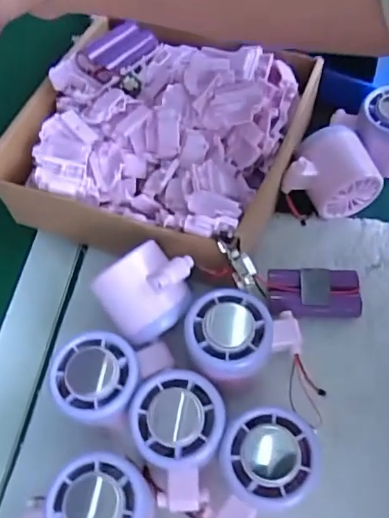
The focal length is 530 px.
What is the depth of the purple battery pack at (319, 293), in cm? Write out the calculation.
Edge pixels: (267, 293), (360, 293)
Real size ≈ 6.8 cm
Size in the image = 360 − 267 = 93 px
Depth = focal length × real size / size in the image = 530 × 6.8 / 93 = 38.8 cm
